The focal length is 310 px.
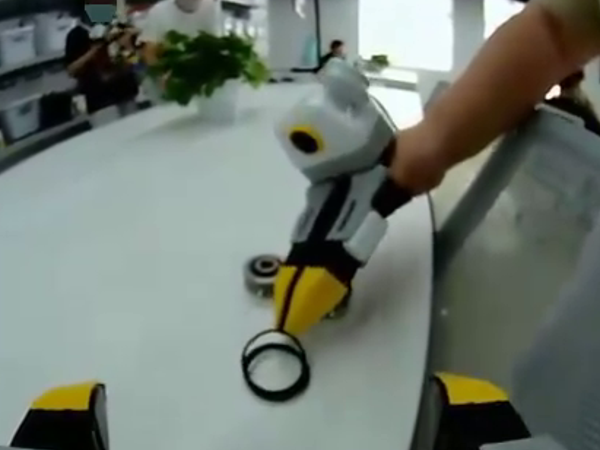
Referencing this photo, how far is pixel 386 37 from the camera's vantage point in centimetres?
425.2

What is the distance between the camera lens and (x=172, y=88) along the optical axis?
2.579ft

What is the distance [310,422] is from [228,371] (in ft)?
0.226

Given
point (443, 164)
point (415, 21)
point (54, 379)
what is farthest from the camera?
point (415, 21)

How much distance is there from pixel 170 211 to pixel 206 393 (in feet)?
0.920

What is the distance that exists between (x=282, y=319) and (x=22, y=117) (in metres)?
2.384

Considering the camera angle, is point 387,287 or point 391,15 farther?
point 391,15

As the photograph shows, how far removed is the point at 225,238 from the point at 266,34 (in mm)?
4778

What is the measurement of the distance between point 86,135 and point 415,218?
111.1cm

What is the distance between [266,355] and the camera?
21.2 cm

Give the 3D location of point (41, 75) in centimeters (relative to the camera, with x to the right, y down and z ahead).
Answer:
(-207.0, -130.1, 167.1)

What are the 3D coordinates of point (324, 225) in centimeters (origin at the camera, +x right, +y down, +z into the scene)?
(1.9, 0.0, 24.2)

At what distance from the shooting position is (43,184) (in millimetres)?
519

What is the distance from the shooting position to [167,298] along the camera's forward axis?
257 millimetres

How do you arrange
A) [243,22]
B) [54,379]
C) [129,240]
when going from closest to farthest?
[54,379] → [129,240] → [243,22]

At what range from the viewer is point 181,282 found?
277 millimetres

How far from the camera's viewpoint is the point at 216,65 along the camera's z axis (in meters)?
0.758

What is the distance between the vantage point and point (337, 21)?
4368 mm

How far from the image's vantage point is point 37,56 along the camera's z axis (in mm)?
1282

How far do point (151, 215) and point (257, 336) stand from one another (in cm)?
25.9

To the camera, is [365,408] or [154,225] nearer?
[365,408]

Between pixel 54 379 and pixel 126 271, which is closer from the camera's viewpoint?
pixel 54 379

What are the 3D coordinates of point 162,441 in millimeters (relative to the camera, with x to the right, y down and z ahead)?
(-82, 136, 146)
